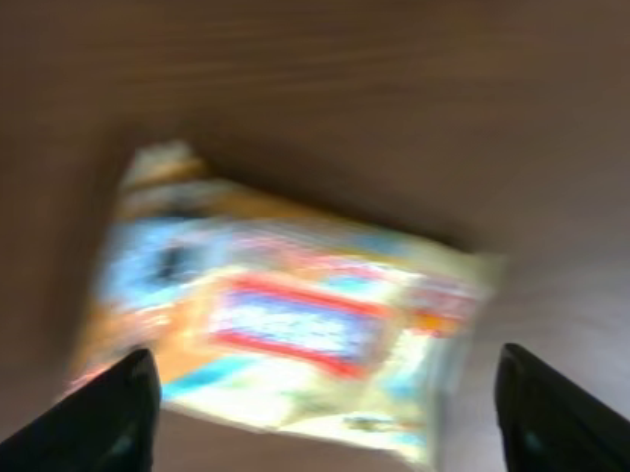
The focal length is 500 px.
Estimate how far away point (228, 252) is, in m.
0.241
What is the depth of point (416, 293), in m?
0.264
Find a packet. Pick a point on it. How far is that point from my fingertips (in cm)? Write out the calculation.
Where the fingertips would meet: at (326, 374), depth ≈ 9.5 cm
Packet: at (296, 310), depth ≈ 25.4 cm
Forward = object depth − fingertip depth = 25.4 − 9.5 = 15.9 cm
Right of the fingertips ≈ -1.7 cm
Down from the fingertips ≈ 2.3 cm
Straight-line distance = √(forward² + right² + down²) = √(15.9² + (-1.7)² + 2.3²) = 16.2 cm
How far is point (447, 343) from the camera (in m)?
0.299
